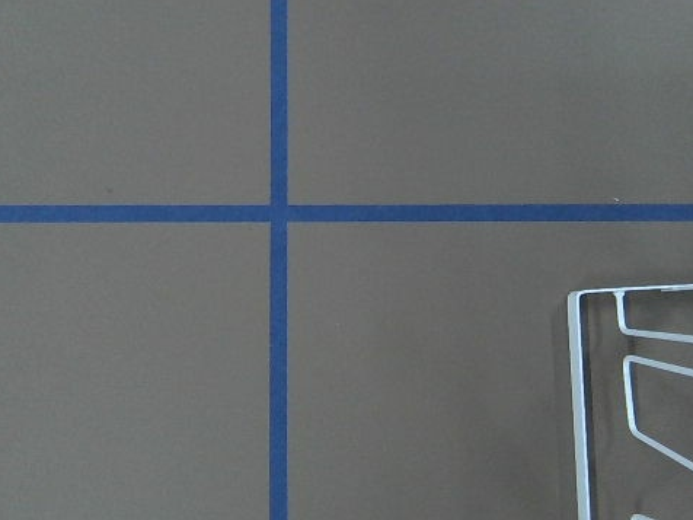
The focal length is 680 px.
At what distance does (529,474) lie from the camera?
389mm

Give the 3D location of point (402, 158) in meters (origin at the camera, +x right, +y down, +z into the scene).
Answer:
(0.033, -0.060, 0.399)

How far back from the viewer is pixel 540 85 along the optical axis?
15.97 inches

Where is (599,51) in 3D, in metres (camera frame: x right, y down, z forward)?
(0.151, -0.125, 0.409)

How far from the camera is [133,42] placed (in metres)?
0.396

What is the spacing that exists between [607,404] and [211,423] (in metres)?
0.228

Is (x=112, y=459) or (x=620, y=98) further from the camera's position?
(x=620, y=98)

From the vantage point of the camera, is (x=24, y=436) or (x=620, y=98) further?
(x=620, y=98)

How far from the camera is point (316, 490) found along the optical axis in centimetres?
38.3

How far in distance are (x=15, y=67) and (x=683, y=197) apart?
15.77 inches

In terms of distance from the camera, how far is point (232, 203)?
0.393m

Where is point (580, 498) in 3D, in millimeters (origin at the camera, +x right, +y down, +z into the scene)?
(134, 137, 389)

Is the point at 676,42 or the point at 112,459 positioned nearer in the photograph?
the point at 112,459

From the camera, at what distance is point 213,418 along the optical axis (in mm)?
384

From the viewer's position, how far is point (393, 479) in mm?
386

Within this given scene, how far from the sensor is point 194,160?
393 millimetres

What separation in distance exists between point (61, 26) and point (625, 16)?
335 mm

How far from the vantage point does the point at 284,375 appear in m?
0.388

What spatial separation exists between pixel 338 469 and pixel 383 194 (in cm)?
16.1

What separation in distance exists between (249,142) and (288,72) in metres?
0.048

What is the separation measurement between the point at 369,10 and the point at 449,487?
28.2cm
